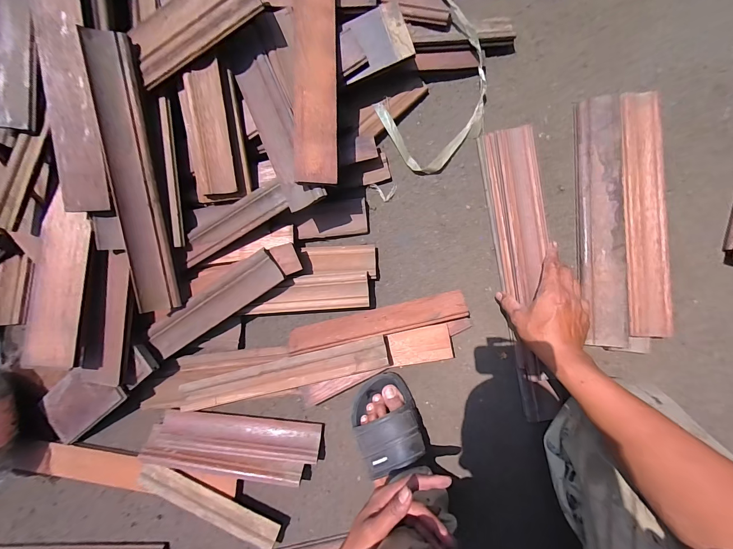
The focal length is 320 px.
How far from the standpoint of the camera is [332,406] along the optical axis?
0.579 m

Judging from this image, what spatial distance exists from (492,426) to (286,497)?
1.291ft

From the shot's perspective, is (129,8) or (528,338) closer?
(528,338)

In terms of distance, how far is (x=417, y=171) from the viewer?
59.1 centimetres

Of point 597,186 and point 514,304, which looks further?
point 597,186

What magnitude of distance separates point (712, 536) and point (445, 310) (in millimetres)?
343

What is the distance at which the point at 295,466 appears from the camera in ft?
1.813

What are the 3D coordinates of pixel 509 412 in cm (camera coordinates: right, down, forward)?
(24.8, 23.8, 55.4)

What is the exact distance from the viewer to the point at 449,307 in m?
0.529

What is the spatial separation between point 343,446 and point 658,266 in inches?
23.76

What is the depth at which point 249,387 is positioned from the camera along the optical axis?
1.824 ft

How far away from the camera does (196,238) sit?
55.1cm

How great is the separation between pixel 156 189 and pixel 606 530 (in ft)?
2.483

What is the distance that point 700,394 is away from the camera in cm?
51.6

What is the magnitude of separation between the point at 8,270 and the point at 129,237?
27.3 cm

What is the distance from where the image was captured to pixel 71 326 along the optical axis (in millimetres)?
495

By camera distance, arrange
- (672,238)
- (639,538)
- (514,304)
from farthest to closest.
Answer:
(672,238) > (514,304) > (639,538)

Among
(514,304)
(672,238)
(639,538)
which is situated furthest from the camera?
(672,238)

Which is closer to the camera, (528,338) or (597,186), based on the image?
(528,338)

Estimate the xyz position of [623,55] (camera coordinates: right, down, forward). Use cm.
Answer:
(46.9, -39.9, 58.3)

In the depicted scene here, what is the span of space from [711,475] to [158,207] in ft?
2.411

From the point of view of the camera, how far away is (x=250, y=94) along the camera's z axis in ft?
1.701

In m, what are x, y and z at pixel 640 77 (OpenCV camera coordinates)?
(0.493, -0.355, 0.575)
